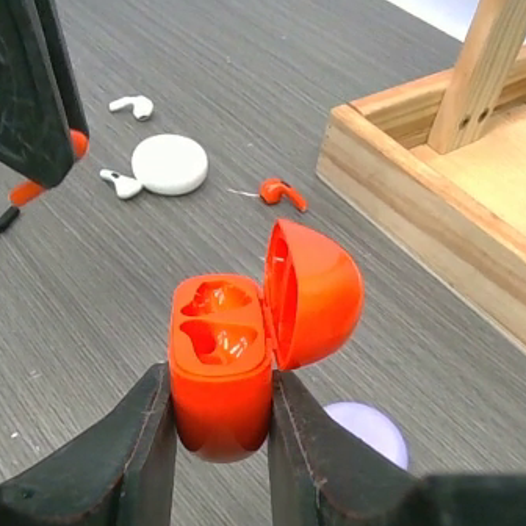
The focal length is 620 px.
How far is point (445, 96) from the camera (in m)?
0.424
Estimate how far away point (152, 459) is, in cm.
10.1
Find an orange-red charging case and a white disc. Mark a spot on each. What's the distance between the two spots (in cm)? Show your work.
Orange-red charging case: pixel (234, 327), depth ≈ 12.8 cm
White disc: pixel (168, 160), depth ≈ 39.7 cm
Difference across the image ≈ 10.7 cm
Depth difference = 39.7 - 12.8 = 26.9 cm
Total distance = √(difference across the image² + depth difference²) = √(10.7² + 26.9²) = 28.9 cm
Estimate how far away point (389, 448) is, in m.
0.269
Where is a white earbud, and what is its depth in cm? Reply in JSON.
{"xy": [140, 104], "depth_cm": 44.9}
